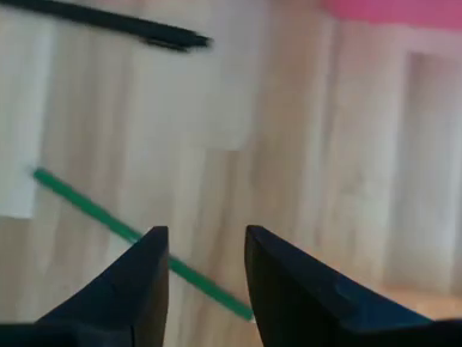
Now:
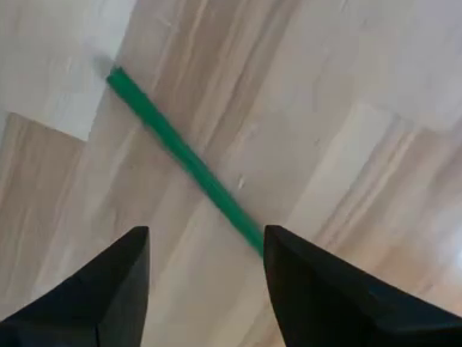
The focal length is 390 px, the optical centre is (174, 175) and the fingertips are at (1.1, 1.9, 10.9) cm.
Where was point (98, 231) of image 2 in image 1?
[51, 281]
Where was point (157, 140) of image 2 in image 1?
[74, 207]
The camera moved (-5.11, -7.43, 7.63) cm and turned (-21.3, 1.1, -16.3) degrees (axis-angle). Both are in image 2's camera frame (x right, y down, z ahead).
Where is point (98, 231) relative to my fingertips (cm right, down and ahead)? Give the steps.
In image 1: (51, 281)
Lens distortion: small
Corrected for the turn = (51, 281) rotated by (21.3, -1.1, 16.3) degrees = (40, 96)
Shift in y = 96 - 231 = -135 px
Pixels from centre = 96 - 175 = -79 px
Depth = (focal length * move down - pixels from centre * move ahead) / shift = (390 * (-7.43) - (-79) * 7.63) / (-135) = (-2897.7 - (-602.77)) / (-135) = -2294.93 / (-135) = 17.0 cm
Right of the camera = (x - centre x) * depth / focal length = (98 - 174) * 17.0 / 390 = -3.3 cm
Down from the camera = (y - centre y) * depth / focal length = (231 - 175) * 17.0 / 390 = 2.4 cm
Offset = (right, down, depth) - fingertips = (-3.3, 2.4, 17.0) - (1.1, 1.9, 10.9) = (-4.4, 0.5, 6.1) cm
Is that point where the fingertips would close? no
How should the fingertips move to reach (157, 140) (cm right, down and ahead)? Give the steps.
In image 1: (74, 207)
Lens distortion: small
Corrected for the turn = (74, 207) rotated by (21.3, -1.1, 16.3) degrees = (77, 27)
Shift in y = 27 - 140 = -113 px
Pixels from centre = 27 - 175 = -148 px
Depth = (focal length * move down - pixels from centre * move ahead) / shift = (390 * (-7.43) - (-148) * 7.63) / (-113) = (-2897.7 - (-1129.24)) / (-113) = -1768.46 / (-113) = 15.7 cm
Right of the camera = (x - centre x) * depth / focal length = (157 - 174) * 15.7 / 390 = -0.7 cm
Down from the camera = (y - centre y) * depth / focal length = (140 - 175) * 15.7 / 390 = -1.4 cm
Offset = (right, down, depth) - fingertips = (-0.7, -1.4, 15.7) - (1.1, 1.9, 10.9) = (-1.8, -3.3, 4.8) cm
Is that point where the fingertips would close? no
